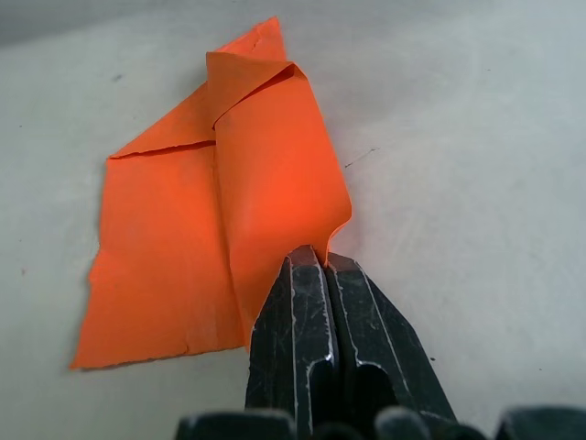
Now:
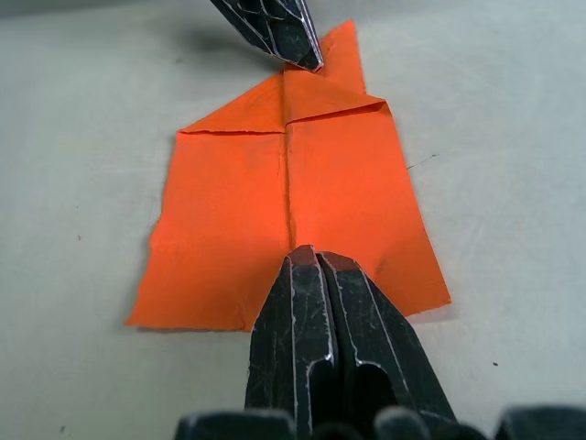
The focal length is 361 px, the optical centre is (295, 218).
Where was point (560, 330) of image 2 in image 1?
[503, 323]
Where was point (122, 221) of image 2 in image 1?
[63, 253]
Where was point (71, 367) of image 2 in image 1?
[13, 414]
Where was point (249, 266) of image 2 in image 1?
[187, 289]
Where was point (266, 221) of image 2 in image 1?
[204, 240]
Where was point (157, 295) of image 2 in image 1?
[96, 330]
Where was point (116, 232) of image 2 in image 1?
[58, 266]
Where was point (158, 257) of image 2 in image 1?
[97, 289]
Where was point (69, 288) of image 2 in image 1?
[10, 330]
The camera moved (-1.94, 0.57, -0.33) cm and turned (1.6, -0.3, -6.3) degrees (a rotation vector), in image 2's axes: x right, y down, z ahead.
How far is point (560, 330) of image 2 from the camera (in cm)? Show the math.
In image 1: (503, 323)
Lens distortion: small
With the camera's turn undone = (503, 323) rotated by (-1.6, 0.3, 6.3) degrees = (494, 357)
Disparity in x = 494 - 560 = -66 px
Pixels from centre = 494 - 295 = 199 px
Depth = (focal length * move right - pixels from centre * move ahead) / disparity = (361 * (-1.94) - 199 * (-0.33)) / (-66) = (-700.34 - (-65.67)) / (-66) = -634.67 / (-66) = 9.6 cm
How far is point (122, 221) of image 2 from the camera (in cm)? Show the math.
In image 1: (63, 253)
Lens distortion: small
With the camera's turn undone = (63, 253) rotated by (-1.6, 0.3, 6.3) degrees = (62, 237)
Disparity in x = 62 - 122 = -60 px
Pixels from centre = 62 - 295 = -233 px
Depth = (focal length * move right - pixels from centre * move ahead) / disparity = (361 * (-1.94) - (-233) * (-0.33)) / (-60) = (-700.34 - 76.89) / (-60) = -777.23 / (-60) = 13.0 cm
